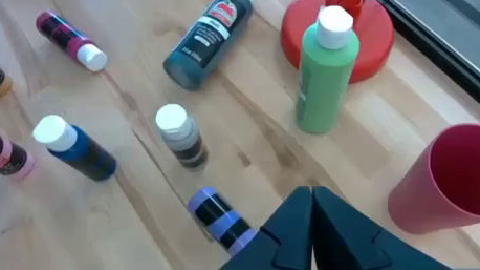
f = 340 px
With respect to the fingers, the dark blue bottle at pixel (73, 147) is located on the left.
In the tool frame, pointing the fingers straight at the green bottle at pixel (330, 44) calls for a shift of 2.5cm to the right and 3.5cm up.
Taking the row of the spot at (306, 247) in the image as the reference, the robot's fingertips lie above it.
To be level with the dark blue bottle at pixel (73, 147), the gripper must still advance 19.2cm.
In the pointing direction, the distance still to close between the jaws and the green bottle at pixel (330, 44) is 19.0cm.
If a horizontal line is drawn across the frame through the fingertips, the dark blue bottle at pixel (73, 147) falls above it.
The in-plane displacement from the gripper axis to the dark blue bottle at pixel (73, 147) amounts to 20.4cm to the left and 5.5cm down.
